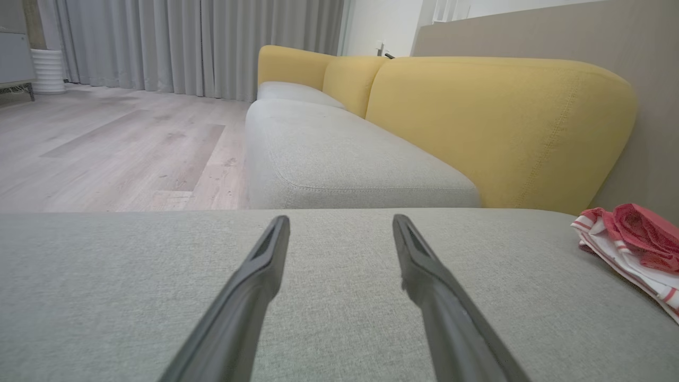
<question>Is point (244, 215) nearer the camera than point (424, 120) is? Return JSON.</question>
<answer>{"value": true}</answer>
<question>Tell me the distance between point (278, 244) and point (224, 202). [inches] No need to be exact. Return JSON.</question>
<answer>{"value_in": 41}</answer>
<question>Depth of point (303, 76) from the viewer, in inches? No need to be exact. Return JSON.</question>
<answer>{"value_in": 99}</answer>
<question>At what distance from the camera does point (388, 335) appear, in inches? No need to be exact. Return JSON.</question>
<answer>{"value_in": 7}</answer>
<question>Which sits closer to the camera, point (278, 244) or point (224, 202), in this frame? Return JSON.</question>
<answer>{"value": "point (278, 244)"}</answer>
<question>Need depth of point (78, 337) from the camera. [inches] No need to be exact. Return JSON.</question>
<answer>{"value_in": 6}</answer>
<question>dist point (244, 215) to point (78, 337), in inches? No need to be exact. Return JSON.</question>
<answer>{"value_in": 7}</answer>
